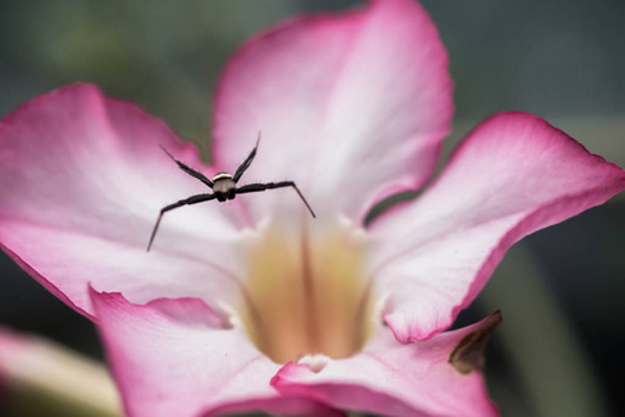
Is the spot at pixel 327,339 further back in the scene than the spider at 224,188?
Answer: yep
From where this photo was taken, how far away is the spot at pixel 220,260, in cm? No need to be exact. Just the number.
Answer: 17
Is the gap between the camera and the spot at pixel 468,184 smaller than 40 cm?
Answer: yep
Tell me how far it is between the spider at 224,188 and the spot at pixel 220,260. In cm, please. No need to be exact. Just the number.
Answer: 3
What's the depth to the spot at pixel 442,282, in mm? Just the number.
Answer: 153
